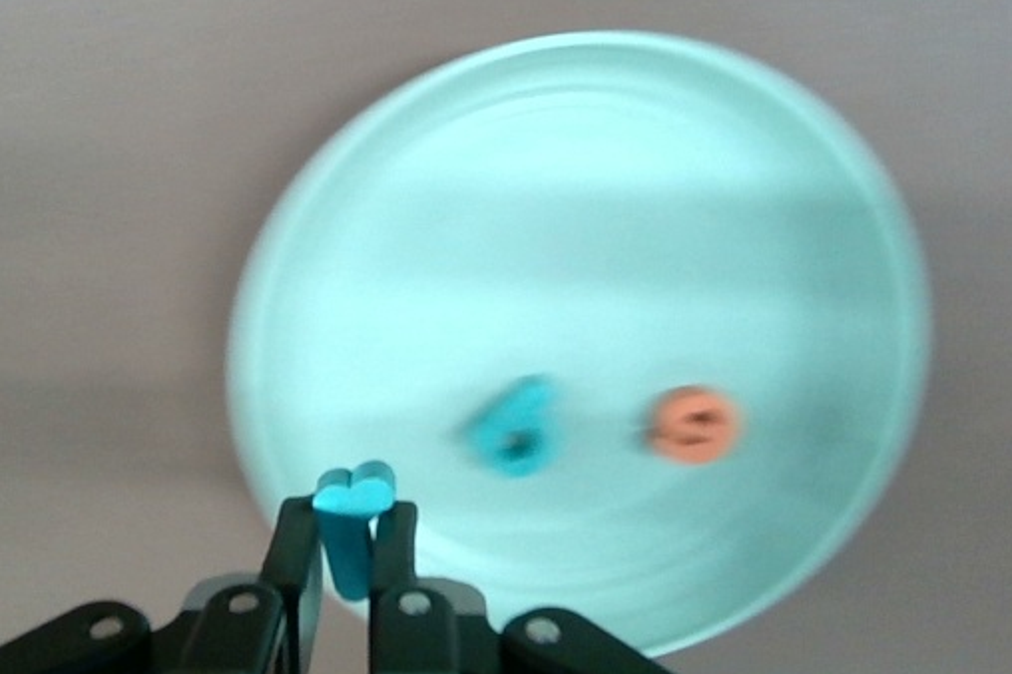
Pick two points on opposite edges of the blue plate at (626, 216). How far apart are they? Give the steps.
Physical size ≈ 19.7 cm
Edge pixels: (292, 185), (893, 467)
Apparent size = √((893 - 292)² + (467 - 185)²) = 664 px
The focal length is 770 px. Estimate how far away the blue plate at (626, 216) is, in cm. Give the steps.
Distance from the camera = focal length · physical size / apparent size = 770 · 19.7 / 664 = 22.8 cm
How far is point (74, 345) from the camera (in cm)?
25.0
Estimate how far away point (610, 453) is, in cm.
25.3
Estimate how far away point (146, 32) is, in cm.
22.6
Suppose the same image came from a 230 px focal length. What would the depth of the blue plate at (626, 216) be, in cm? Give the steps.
Distance from the camera = focal length · physical size / apparent size = 230 · 19.7 / 664 = 6.8 cm
